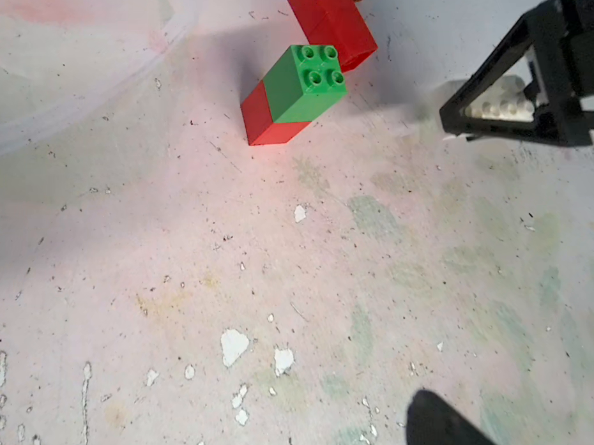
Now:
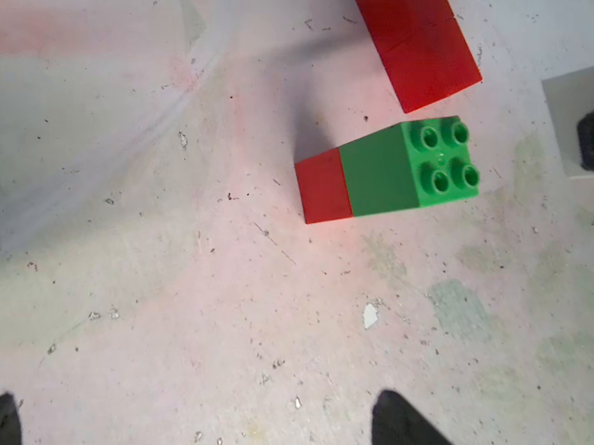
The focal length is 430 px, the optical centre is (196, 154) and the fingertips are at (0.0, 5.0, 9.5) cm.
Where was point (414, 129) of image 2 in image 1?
[298, 49]
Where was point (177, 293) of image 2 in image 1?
[152, 182]
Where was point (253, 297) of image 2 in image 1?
[208, 190]
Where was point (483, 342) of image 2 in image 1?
[395, 243]
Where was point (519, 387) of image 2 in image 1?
[427, 280]
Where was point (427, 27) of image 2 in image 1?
[334, 12]
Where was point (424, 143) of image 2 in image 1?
[306, 57]
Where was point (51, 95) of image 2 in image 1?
[67, 49]
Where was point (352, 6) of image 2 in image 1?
[284, 3]
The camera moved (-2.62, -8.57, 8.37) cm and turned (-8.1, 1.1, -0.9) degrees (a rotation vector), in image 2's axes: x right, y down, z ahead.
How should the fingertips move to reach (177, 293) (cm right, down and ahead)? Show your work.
In image 1: (152, 182)
Lens distortion: small
Without the rotation = (152, 182) rotated by (8.1, -1.1, 0.9) degrees = (144, 120)
Shift in y = 120 - 293 = -173 px
Pixels from centre = 120 - 154 = -34 px
Depth = (focal length * move down - pixels from centre * move ahead) / shift = (430 * (-8.57) - (-34) * 8.37) / (-173) = (-3685.1 - (-284.58)) / (-173) = -3400.52 / (-173) = 19.7 cm
Right of the camera ≈ -0.9 cm
Down from the camera ≈ 5.9 cm
Offset = (right, down, depth) - fingertips = (-0.9, 5.9, 19.7) - (0.0, 5.0, 9.5) = (-0.9, 0.9, 10.2) cm
Would the fingertips close on that exact spot? no
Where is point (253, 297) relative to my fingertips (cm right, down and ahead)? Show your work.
In image 1: (208, 190)
Lens distortion: small
Without the rotation = (208, 190) rotated by (8.1, -1.1, 0.9) degrees = (200, 129)
Shift in y = 129 - 297 = -168 px
Pixels from centre = 129 - 154 = -25 px
Depth = (focal length * move down - pixels from centre * move ahead) / shift = (430 * (-8.57) - (-25) * 8.37) / (-168) = (-3685.1 - (-209.25)) / (-168) = -3475.85 / (-168) = 20.7 cm
Right of the camera ≈ 2.8 cm
Down from the camera ≈ 6.4 cm
Offset = (right, down, depth) - fingertips = (2.8, 6.4, 20.7) - (0.0, 5.0, 9.5) = (2.8, 1.4, 11.2) cm
Would the fingertips close on that exact spot? no
